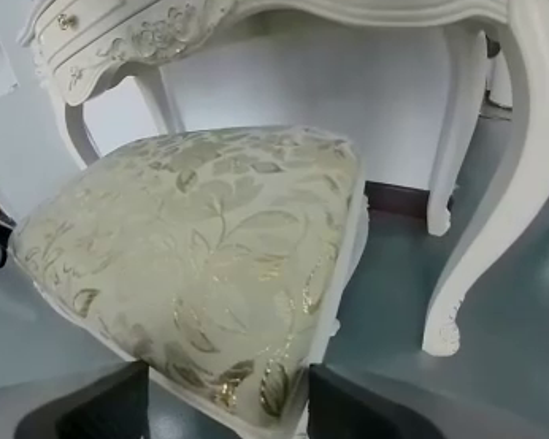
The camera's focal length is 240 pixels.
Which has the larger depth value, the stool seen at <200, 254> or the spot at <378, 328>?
The spot at <378, 328>.
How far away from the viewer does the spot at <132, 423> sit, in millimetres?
Approx. 55 millimetres.
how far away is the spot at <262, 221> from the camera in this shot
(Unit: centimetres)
Approx. 11.2 centimetres.
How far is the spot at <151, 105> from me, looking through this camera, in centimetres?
Approx. 75.5 centimetres.
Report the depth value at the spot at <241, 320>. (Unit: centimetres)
Approx. 8.2 centimetres.
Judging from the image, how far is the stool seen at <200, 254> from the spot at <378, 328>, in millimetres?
Approx. 524 millimetres.
